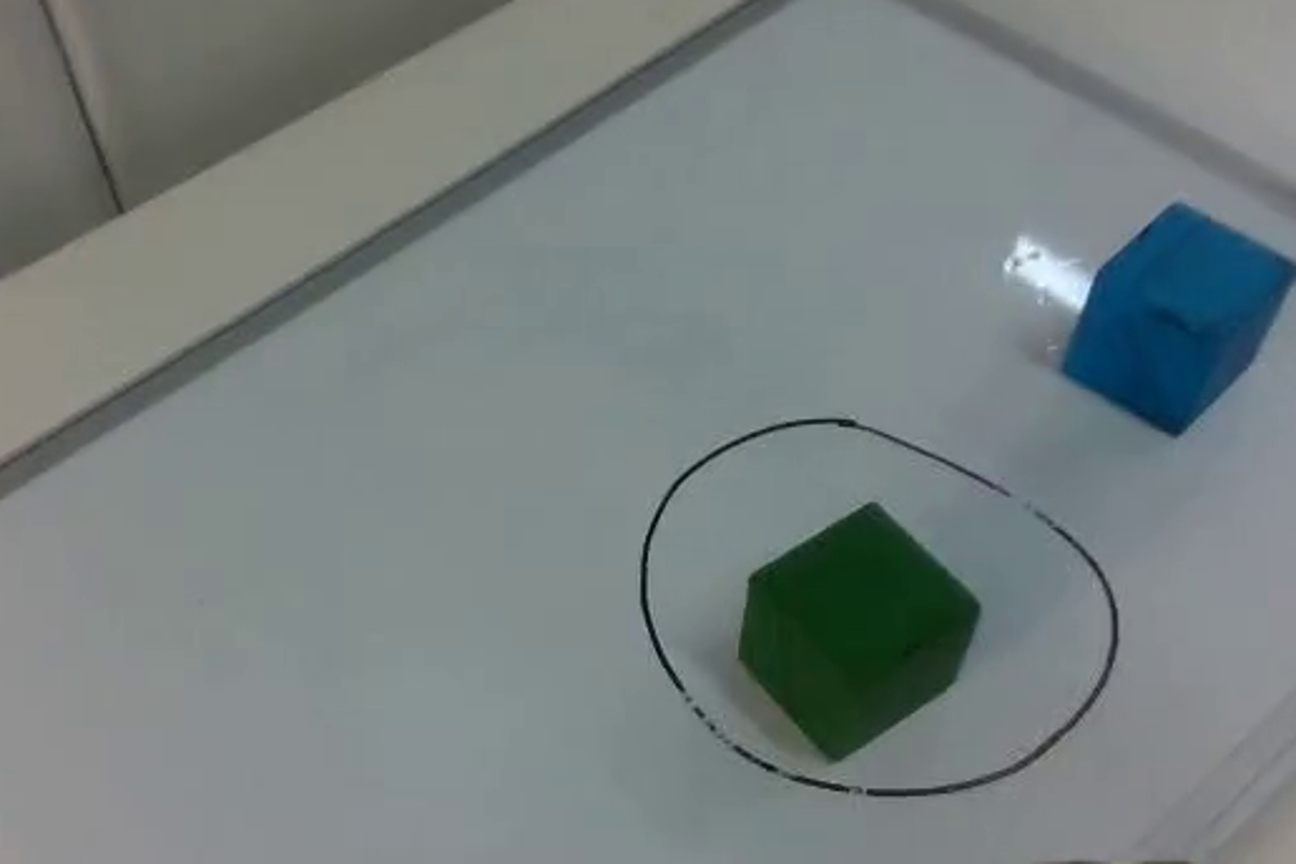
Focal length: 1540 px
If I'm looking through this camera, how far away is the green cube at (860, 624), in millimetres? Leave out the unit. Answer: 456
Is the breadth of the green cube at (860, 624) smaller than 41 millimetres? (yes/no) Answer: no
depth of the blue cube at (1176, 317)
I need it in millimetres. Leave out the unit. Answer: 522
